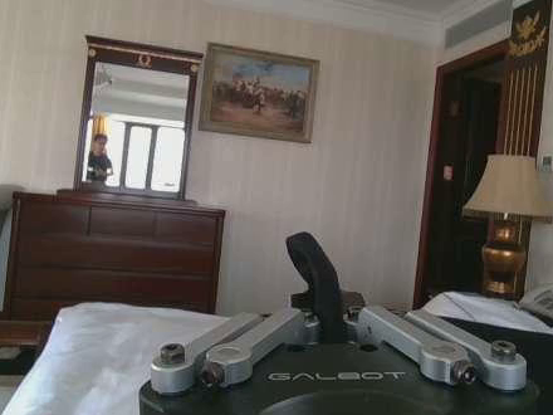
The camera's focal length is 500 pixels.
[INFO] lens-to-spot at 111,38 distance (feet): 10.3
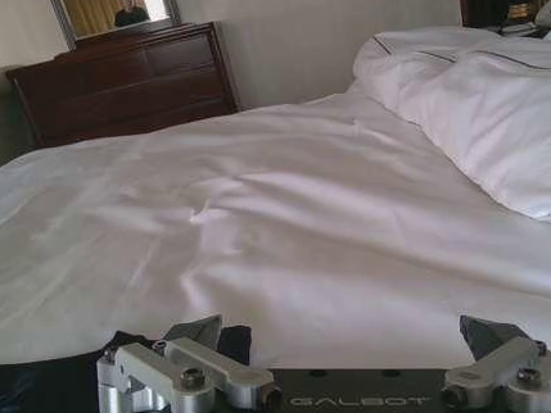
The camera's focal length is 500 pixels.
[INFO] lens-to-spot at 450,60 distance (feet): 2.9
